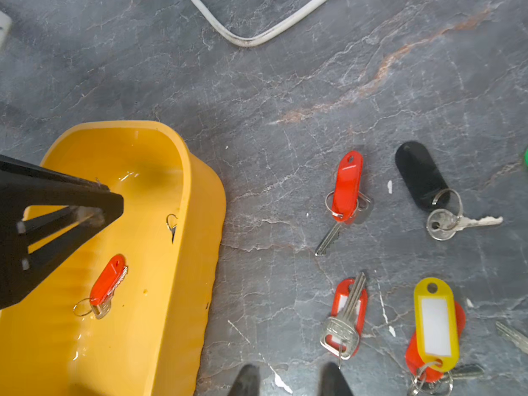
**Question:** If this image were a map with north pointing up, which of the red tag located at (x=349, y=170) or the yellow tag located at (x=437, y=333) would lie further north?
**Answer:** The red tag.

**Question:** Would pushing the yellow tag located at (x=437, y=333) to the right, as seen from the camera, move it toward the red tag located at (x=349, y=170)?
**Answer:** No.

**Question:** If the yellow tag located at (x=437, y=333) switched sides relative to the gripper, would it end up on the camera's left?
**Answer:** Yes.

